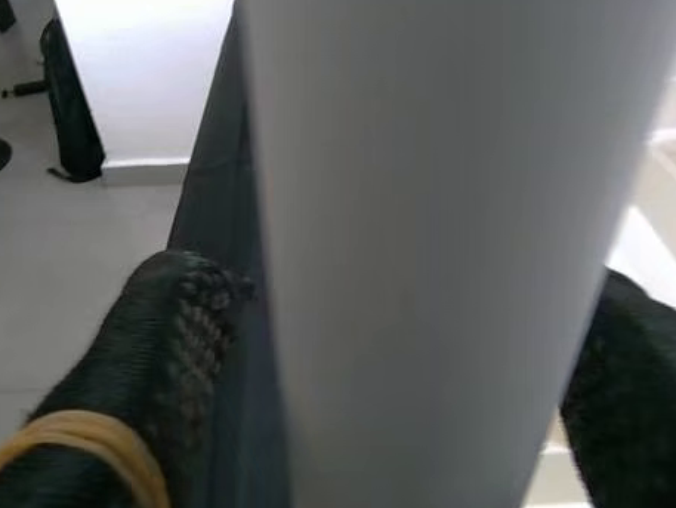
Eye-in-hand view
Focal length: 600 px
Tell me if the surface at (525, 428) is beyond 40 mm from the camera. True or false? True
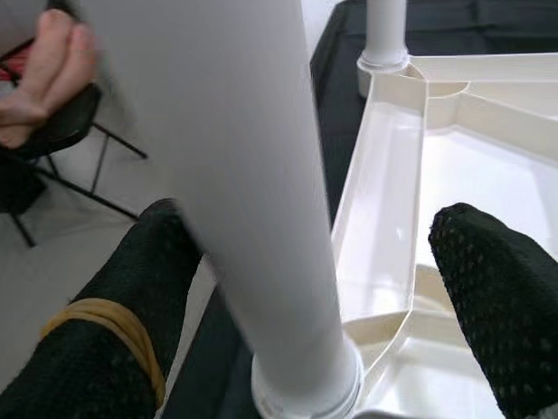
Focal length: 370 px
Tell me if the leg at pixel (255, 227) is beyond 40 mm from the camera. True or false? True
